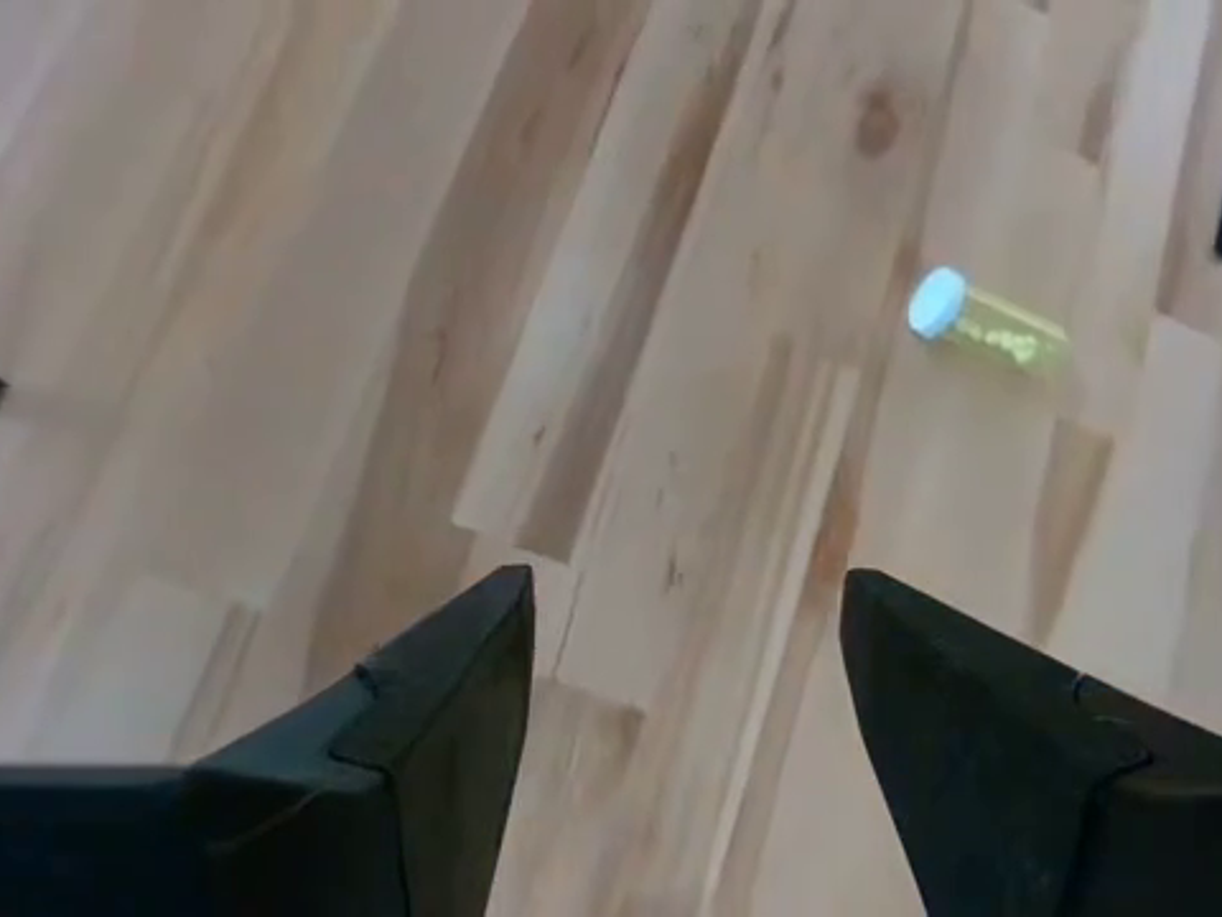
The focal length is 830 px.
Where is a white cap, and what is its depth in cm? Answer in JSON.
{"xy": [943, 291], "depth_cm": 32.6}
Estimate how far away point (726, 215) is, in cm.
32.7
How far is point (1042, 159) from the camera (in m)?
0.372
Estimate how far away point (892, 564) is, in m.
0.324
